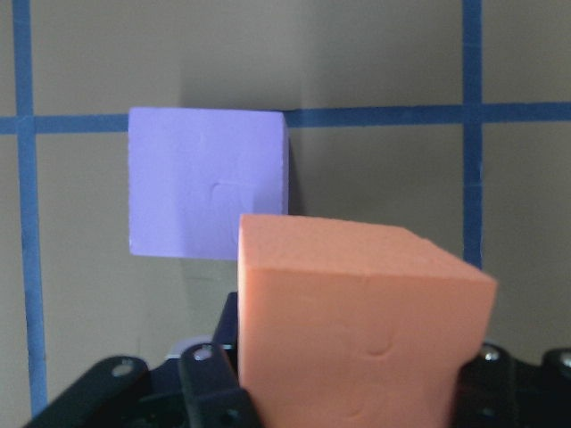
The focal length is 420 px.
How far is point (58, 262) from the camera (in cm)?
22.8
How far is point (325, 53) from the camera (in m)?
0.217
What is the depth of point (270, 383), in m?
0.094
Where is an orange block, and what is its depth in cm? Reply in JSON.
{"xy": [363, 320], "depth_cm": 9.2}
